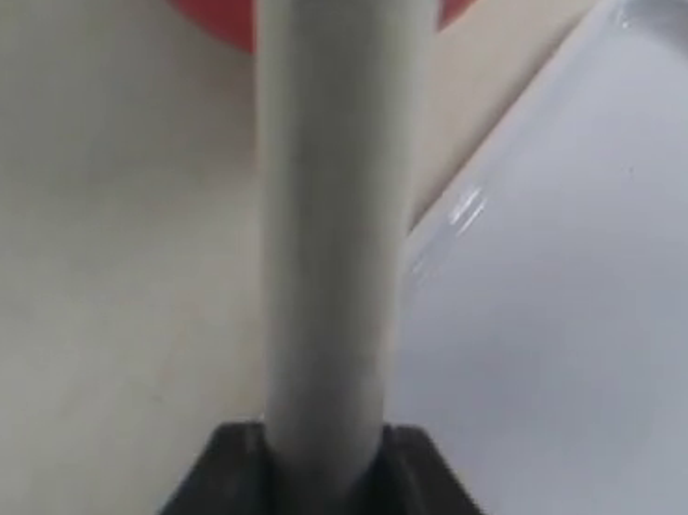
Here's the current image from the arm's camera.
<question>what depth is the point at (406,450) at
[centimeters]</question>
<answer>Around 10.7 cm</answer>
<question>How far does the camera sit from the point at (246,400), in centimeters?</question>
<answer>Around 34.0 cm</answer>
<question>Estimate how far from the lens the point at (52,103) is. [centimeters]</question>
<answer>Around 34.2 cm</answer>
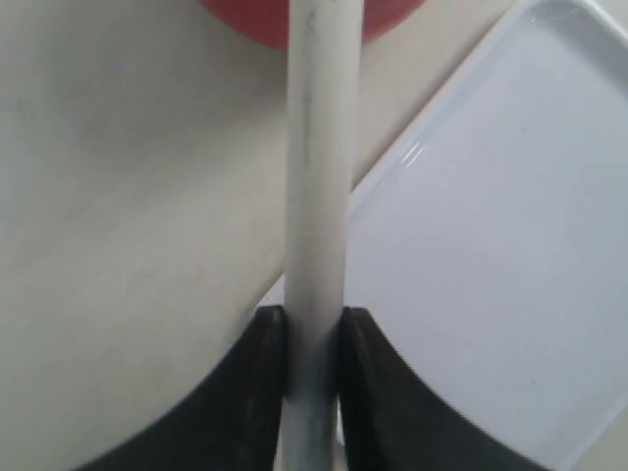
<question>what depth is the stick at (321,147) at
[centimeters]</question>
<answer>Around 9.9 cm</answer>
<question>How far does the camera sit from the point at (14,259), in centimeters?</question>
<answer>Around 26.9 cm</answer>
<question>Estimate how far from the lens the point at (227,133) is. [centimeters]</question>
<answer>Around 26.7 cm</answer>
